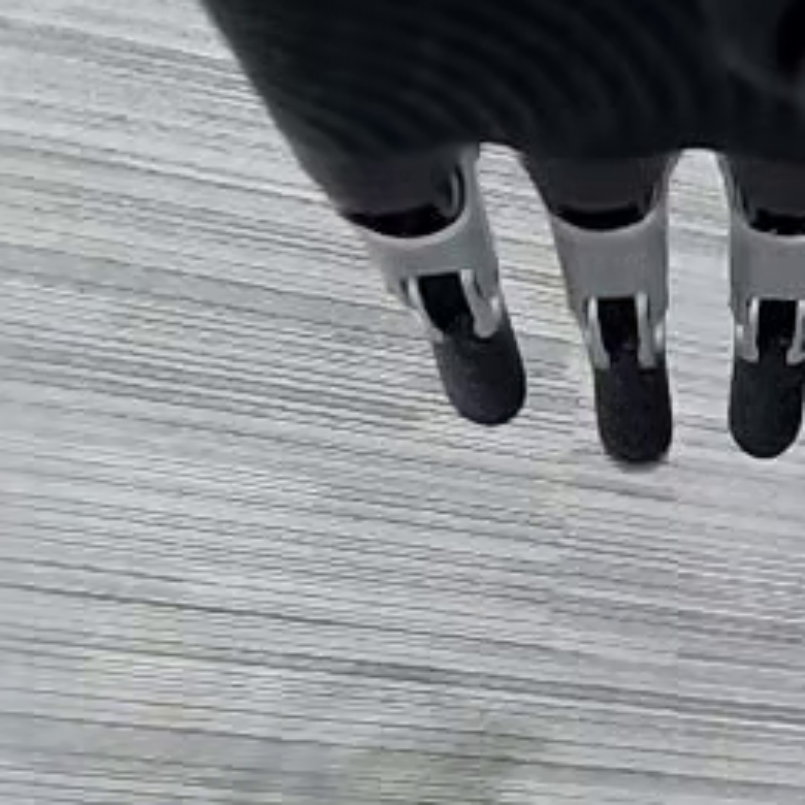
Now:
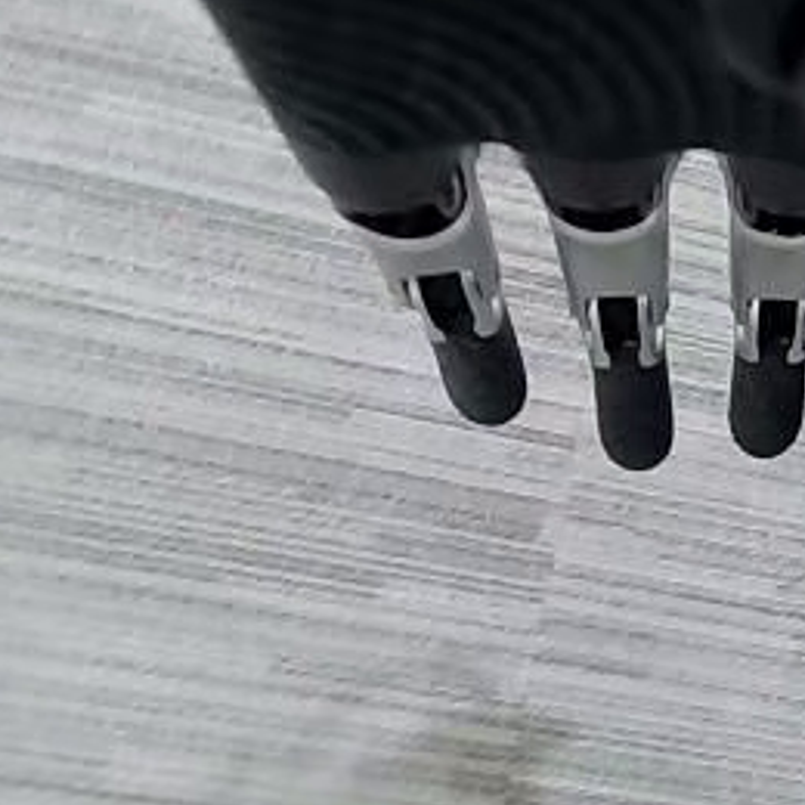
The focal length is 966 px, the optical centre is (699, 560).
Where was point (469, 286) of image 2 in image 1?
on the gripper
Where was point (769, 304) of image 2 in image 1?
on the gripper
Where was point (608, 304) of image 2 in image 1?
on the gripper
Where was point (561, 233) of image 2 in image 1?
on the gripper
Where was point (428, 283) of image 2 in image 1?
on the gripper
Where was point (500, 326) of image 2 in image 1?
on the gripper
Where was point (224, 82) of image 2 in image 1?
out of view
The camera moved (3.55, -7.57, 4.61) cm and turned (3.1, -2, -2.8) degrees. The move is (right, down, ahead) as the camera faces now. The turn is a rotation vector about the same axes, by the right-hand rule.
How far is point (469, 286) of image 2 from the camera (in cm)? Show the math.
Same point in image 1: it moves with the camera, so can't triangulate
Estimated depth: about 14.0 cm
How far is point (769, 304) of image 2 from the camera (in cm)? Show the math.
Same point in image 1: it moves with the camera, so can't triangulate
Estimated depth: about 15.2 cm
